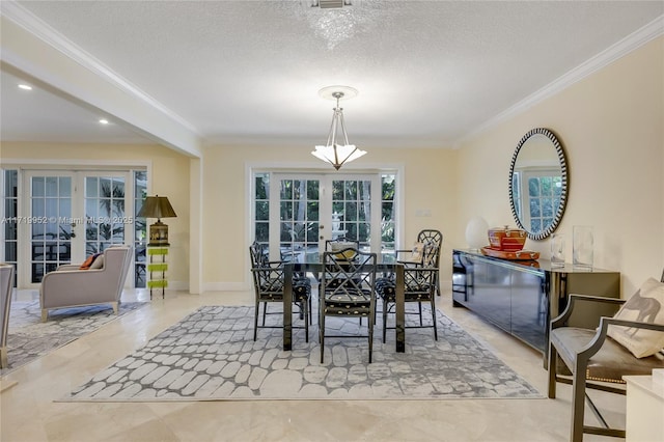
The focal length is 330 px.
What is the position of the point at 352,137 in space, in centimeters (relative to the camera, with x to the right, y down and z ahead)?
(31, -126, 505)

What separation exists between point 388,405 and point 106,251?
11.9ft

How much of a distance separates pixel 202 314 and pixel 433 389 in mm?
2728

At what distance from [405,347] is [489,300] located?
111cm

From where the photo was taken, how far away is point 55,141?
515 cm

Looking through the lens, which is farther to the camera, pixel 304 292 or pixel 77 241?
pixel 77 241

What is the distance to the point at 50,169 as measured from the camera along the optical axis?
529 cm

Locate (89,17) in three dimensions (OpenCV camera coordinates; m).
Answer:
(-1.48, -1.24, 2.04)

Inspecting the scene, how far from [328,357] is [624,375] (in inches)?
71.7

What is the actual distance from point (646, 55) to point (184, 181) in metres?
5.39

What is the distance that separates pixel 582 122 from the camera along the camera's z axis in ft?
8.99

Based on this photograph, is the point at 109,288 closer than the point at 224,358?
No

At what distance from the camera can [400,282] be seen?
284 cm

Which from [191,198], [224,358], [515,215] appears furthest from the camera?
[191,198]

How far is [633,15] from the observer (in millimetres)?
2006

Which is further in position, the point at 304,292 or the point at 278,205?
the point at 278,205

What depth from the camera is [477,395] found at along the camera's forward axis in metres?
2.09

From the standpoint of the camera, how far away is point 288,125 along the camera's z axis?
14.4 feet

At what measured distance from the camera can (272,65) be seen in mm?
2678

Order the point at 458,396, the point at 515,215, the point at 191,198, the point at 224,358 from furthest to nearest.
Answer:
the point at 191,198 > the point at 515,215 > the point at 224,358 > the point at 458,396

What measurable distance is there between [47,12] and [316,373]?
285 cm

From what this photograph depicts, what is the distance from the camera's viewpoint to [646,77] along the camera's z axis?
2.21 m

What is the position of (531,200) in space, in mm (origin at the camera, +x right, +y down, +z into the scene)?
(1997, -202, 3344)
